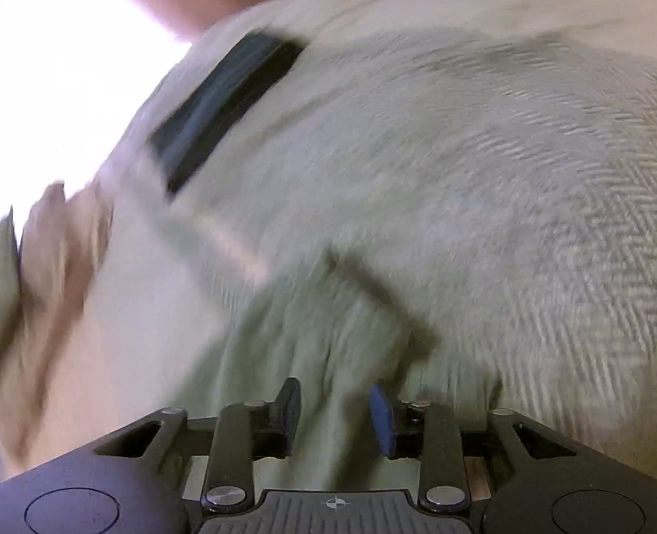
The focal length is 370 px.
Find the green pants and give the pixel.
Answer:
(317, 333)

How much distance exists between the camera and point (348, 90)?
357mm

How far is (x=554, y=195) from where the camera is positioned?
0.607ft

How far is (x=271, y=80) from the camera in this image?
472mm

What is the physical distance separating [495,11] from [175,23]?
1.65 m

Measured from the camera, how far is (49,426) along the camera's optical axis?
57.4 cm

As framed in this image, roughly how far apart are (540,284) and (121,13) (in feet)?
6.12

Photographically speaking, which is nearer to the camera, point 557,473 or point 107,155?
point 557,473

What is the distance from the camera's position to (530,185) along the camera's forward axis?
198mm

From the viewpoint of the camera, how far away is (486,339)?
183mm

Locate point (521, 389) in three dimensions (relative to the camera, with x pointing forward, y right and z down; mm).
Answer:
(159, 95, 59)

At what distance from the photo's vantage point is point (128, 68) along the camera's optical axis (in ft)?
4.38

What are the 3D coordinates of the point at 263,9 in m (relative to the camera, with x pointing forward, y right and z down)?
(0.682, -0.145, -0.576)

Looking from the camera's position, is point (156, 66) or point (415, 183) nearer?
point (415, 183)

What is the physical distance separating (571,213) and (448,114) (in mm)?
131

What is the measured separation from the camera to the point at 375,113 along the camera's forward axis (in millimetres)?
316

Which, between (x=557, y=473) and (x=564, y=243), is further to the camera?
(x=564, y=243)

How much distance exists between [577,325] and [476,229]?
0.09 m
